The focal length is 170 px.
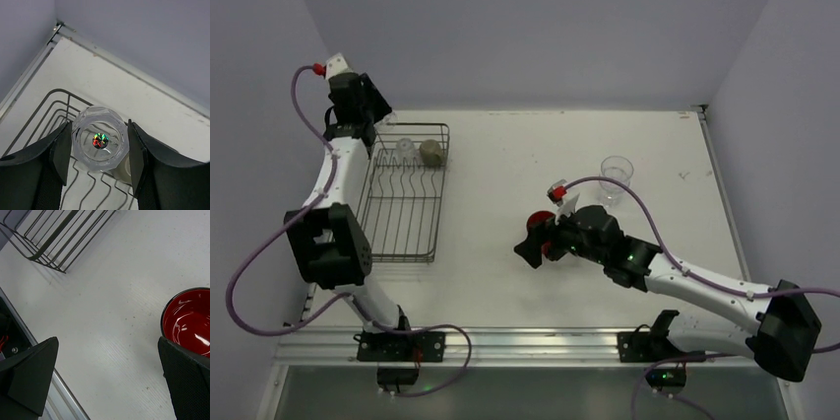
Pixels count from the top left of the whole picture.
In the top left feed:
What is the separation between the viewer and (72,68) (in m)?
0.40

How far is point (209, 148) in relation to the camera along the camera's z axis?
1.408 ft

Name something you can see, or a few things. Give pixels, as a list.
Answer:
- clear tumbler (100, 141)

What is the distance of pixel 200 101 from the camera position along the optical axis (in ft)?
1.48

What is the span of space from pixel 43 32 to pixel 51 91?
0.452 feet

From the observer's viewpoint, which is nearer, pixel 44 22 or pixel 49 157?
pixel 49 157

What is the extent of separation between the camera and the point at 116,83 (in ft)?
1.38

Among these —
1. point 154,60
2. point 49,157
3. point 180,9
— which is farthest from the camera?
point 154,60

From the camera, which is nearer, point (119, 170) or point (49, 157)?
point (49, 157)

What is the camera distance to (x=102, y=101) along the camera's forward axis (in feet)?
1.30

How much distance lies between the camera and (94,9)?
13.33 inches

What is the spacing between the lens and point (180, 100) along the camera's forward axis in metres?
0.45

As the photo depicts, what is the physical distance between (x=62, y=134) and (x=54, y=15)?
0.37m

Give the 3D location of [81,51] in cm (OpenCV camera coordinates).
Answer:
(-5.7, -13.2, 42.2)

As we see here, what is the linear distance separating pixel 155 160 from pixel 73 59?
0.38 meters

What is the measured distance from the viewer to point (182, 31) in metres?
0.30

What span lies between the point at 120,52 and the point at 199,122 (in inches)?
10.87

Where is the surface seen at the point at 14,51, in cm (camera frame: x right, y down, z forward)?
(-17.0, -9.9, 32.1)
